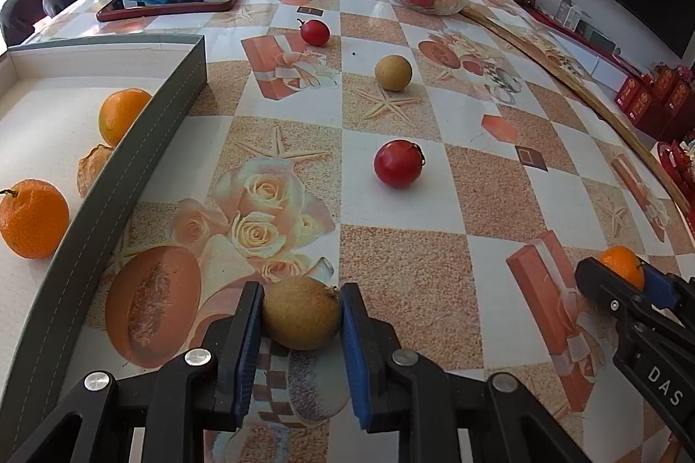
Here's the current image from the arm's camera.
closer to camera (the tan round fruit at 300,309 vs the red fruit at 397,160):
The tan round fruit
the red fruit at 397,160 - width:
1 inch
